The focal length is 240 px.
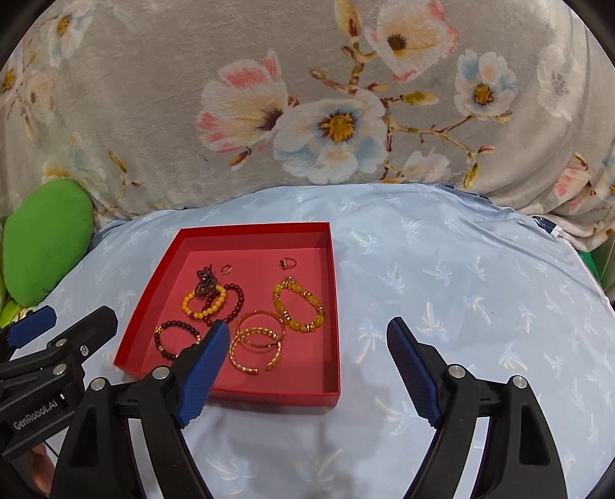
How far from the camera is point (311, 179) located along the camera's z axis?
19.68 inches

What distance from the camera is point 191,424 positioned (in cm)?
17.7

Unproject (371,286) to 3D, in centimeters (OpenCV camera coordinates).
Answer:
(8.6, 4.8, 31.4)

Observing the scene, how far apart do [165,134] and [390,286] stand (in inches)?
18.79

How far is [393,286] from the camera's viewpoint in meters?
0.311

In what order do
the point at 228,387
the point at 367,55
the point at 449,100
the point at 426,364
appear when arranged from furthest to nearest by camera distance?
the point at 449,100
the point at 367,55
the point at 228,387
the point at 426,364

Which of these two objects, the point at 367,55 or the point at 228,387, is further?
the point at 367,55

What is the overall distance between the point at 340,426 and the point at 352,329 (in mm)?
114

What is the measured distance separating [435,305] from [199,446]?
322 millimetres

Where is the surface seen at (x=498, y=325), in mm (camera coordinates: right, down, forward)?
(259, 99, 243)

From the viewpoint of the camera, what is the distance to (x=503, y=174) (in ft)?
1.322

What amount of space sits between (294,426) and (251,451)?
4.9 centimetres

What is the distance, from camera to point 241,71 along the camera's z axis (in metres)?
0.308

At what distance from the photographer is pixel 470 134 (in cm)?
38.2

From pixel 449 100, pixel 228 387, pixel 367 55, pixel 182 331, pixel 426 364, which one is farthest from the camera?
pixel 449 100

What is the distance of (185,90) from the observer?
12.43 inches

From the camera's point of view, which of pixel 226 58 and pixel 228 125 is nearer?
pixel 226 58

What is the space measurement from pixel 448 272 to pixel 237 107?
0.440 metres

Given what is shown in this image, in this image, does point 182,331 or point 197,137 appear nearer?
point 182,331

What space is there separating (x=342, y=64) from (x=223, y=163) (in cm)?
29.3

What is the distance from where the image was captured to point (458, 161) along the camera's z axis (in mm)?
438

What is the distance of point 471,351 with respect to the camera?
22.3 centimetres

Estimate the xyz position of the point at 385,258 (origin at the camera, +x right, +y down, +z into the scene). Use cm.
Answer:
(11.6, 1.3, 35.1)
